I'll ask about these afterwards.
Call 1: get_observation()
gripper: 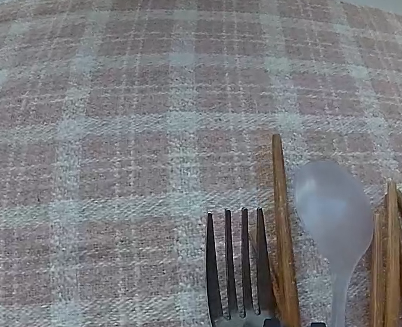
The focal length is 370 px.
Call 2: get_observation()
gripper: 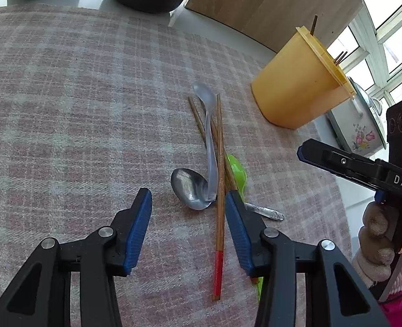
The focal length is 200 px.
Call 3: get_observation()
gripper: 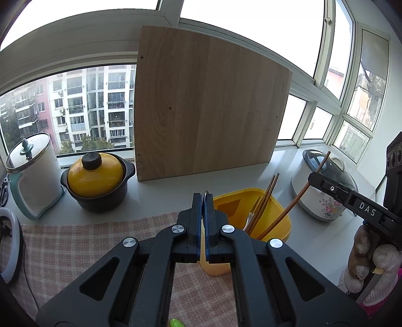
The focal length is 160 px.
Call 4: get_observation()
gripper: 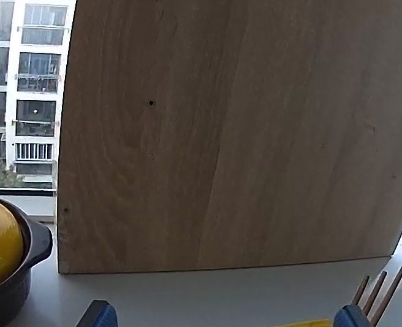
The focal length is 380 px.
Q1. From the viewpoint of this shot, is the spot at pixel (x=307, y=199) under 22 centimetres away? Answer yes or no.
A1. no

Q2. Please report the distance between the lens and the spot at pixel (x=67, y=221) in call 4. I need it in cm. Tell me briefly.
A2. Maybe 39 centimetres.

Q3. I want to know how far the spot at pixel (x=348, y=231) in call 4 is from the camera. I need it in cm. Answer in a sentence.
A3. The camera is 54 centimetres from the spot at pixel (x=348, y=231) in call 4.

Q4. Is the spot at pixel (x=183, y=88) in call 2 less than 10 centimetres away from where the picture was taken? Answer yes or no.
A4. no

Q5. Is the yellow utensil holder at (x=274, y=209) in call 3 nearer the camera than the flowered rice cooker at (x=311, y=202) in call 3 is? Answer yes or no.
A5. yes

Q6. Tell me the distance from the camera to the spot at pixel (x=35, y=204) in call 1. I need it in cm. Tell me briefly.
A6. I'd estimate 14 centimetres.

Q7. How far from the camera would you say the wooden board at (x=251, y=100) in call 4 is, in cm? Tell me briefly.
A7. It's roughly 41 centimetres from the lens.

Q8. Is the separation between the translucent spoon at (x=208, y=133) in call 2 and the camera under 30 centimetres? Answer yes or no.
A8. yes

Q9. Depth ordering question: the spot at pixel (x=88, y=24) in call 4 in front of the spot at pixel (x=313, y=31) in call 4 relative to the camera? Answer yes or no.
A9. yes

